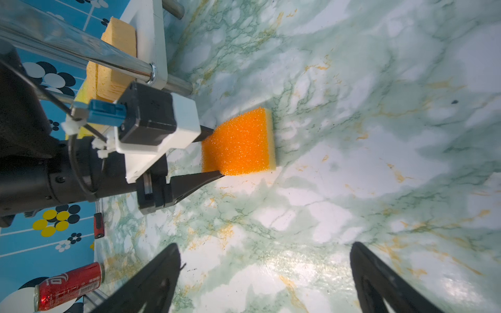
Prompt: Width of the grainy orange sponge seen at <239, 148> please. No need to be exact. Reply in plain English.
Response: The grainy orange sponge seen at <239, 148> measures 67 mm across.

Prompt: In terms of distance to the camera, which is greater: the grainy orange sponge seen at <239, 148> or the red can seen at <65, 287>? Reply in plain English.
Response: In terms of distance to the camera, between the grainy orange sponge seen at <239, 148> and the red can seen at <65, 287> the larger belongs to the red can.

